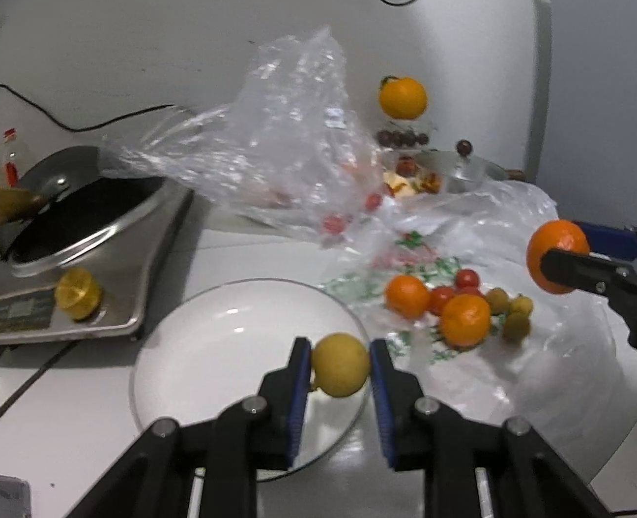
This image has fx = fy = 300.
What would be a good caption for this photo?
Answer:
A robot gripper holds a small round fruit above a plate on a cluttered kitchen counter.
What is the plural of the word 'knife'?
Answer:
The plural of 'knife' is 'knives'.
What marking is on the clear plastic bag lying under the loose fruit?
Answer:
It has a printed design in green and red.
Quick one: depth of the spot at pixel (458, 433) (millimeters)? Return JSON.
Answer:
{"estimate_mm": 60}
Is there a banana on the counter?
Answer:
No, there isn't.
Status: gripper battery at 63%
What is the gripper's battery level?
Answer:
The gripper's battery is at 63%.
